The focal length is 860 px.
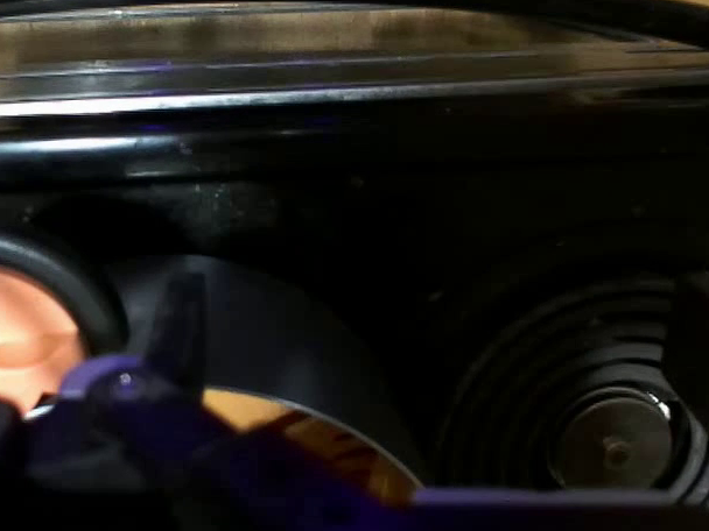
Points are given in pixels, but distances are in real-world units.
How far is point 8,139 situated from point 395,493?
21.0 centimetres

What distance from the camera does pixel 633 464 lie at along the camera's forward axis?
0.472 meters

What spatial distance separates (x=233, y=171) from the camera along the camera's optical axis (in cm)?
37.0

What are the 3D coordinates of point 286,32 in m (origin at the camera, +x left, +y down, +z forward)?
(0.036, -0.124, 0.445)

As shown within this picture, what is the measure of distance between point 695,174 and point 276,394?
0.252m

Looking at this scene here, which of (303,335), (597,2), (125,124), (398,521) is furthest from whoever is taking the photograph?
(597,2)

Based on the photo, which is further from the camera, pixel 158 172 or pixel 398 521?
pixel 158 172

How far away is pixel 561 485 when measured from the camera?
18.40 inches

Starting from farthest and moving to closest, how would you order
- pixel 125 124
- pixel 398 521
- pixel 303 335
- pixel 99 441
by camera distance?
pixel 125 124, pixel 303 335, pixel 99 441, pixel 398 521

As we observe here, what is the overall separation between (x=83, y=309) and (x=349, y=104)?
187mm

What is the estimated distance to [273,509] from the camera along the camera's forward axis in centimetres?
8.7

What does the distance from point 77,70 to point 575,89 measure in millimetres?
235

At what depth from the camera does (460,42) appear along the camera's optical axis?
0.459 metres

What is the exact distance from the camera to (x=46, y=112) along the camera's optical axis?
353 millimetres

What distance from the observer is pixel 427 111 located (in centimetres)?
38.1

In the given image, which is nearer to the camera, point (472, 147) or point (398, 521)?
point (398, 521)

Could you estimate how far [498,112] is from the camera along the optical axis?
15.21 inches

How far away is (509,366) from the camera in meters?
0.435

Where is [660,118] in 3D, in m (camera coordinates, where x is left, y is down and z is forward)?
(-0.138, -0.068, 0.402)

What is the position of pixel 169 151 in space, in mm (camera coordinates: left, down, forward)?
(80, -49, 359)

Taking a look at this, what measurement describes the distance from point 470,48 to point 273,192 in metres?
0.153

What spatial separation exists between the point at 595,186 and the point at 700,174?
5.1 cm

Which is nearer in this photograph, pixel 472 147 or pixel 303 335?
pixel 303 335
